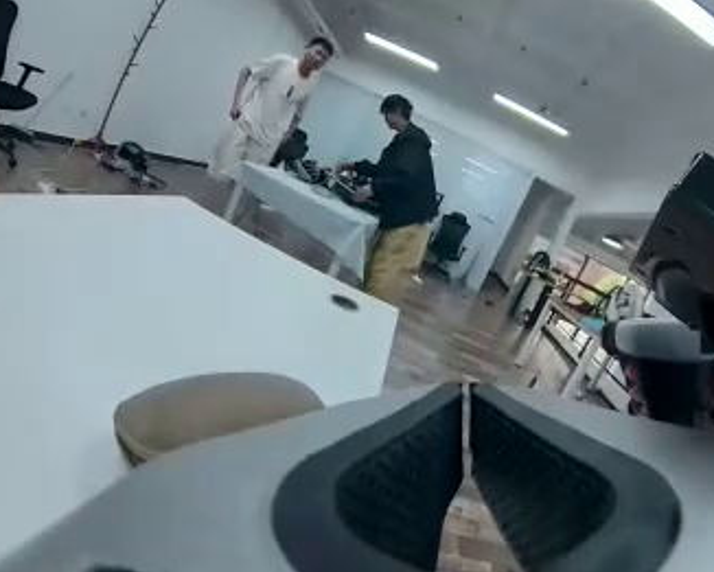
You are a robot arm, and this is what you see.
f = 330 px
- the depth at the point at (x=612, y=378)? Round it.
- 9ft.
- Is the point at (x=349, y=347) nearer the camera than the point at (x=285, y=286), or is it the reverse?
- The point at (x=349, y=347).
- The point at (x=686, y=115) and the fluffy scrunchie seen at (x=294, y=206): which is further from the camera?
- Not found.
